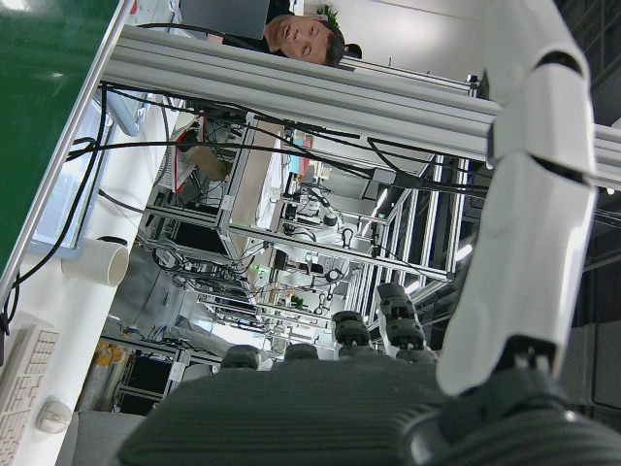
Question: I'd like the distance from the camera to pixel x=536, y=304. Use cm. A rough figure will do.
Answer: Roughly 8cm.

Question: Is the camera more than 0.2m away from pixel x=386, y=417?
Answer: No.

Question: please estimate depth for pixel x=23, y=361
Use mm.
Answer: Roughly 750mm.

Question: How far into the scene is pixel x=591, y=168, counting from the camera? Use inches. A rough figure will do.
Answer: Roughly 3in.

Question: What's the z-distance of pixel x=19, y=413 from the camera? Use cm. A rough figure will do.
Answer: Roughly 77cm.

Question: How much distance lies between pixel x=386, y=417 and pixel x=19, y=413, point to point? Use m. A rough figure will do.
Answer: Roughly 0.90m.

